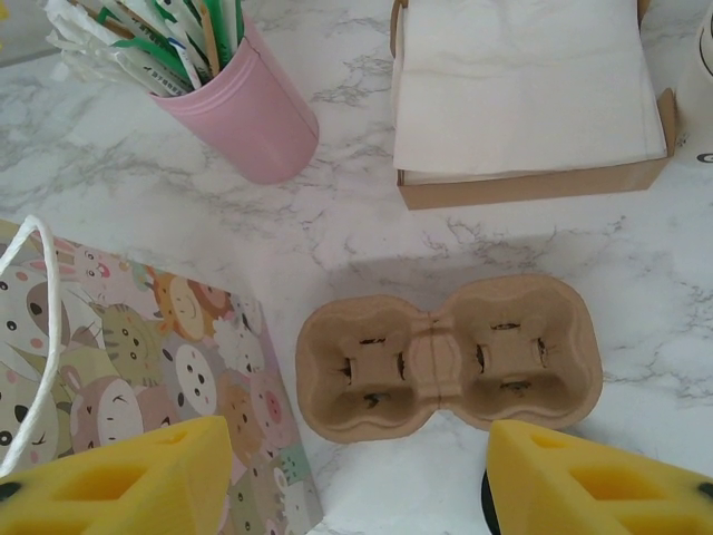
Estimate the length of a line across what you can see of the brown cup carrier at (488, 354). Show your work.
Physical size ≈ 21.2 cm
Edges: (297, 367), (596, 348)
Size in the image = √((596 - 297)² + (367 - 348)²) = 300 px
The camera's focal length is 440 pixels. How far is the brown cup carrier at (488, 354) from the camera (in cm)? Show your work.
Distance = focal length × physical size / size in the image = 440 × 21.2 / 300 = 31.1 cm
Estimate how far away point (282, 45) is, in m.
0.525
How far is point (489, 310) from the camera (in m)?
0.326
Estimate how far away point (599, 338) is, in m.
0.353
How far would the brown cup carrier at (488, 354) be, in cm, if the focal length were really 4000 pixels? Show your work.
Distance = focal length × physical size / size in the image = 4000 × 21.2 / 300 = 282.7 cm
